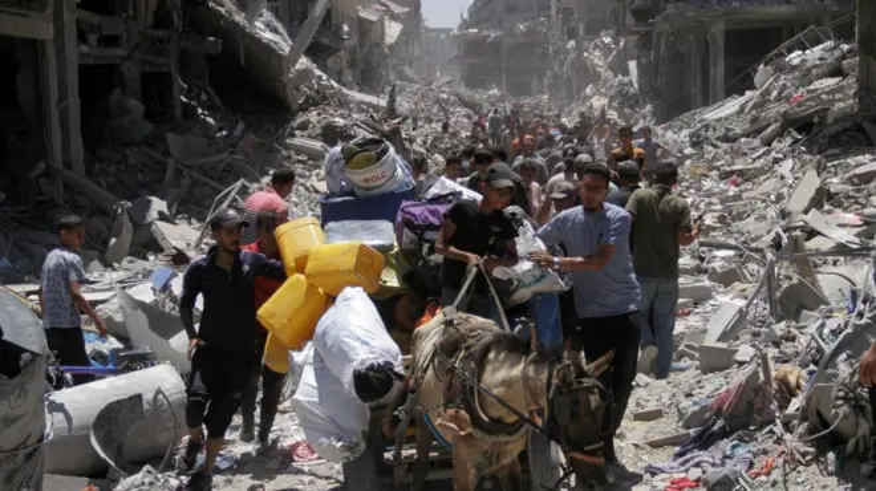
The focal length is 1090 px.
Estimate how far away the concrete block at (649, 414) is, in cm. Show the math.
Edge pixels: (632, 418), (663, 412)
Real size ≈ 20.2 cm
Apparent size = √((663 - 632)² + (418 - 412)²) = 32 px
Depth = focal length · real size / apparent size = 1090 · 20.2 / 32 = 688.1 cm
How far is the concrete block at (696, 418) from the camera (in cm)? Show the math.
Edge pixels: (708, 404), (684, 428)
Real size ≈ 20.1 cm
Apparent size = √((708 - 684)² + (428 - 404)²) = 34 px
Depth = focal length · real size / apparent size = 1090 · 20.1 / 34 = 644.4 cm
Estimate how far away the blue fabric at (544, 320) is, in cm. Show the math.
Edge pixels: (543, 292), (548, 348)
Real size ≈ 30.7 cm
Apparent size = √((548 - 543)² + (348 - 292)²) = 56 px
Depth = focal length · real size / apparent size = 1090 · 30.7 / 56 = 597.6 cm
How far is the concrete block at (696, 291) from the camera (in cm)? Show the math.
Edge pixels: (679, 291), (713, 291)
Real size ≈ 33.5 cm
Apparent size = 713 - 679 = 34 px
Depth = focal length · real size / apparent size = 1090 · 33.5 / 34 = 1074.0 cm
